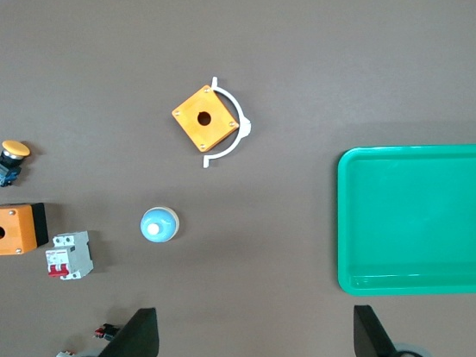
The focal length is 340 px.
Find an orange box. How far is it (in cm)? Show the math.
Position in the image: (23, 230)
Edge pixels: (22, 204), (24, 252)
Size in the image = sqrt((24 - 22)^2 + (252 - 204)^2) = 48 px
Actual size ≈ 8.0 cm
Distance = focal length * actual size / size in the image = 340 * 8.0 / 48 = 56.7 cm
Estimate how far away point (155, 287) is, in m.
0.618
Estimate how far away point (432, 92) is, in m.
0.568
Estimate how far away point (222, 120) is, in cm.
51.4
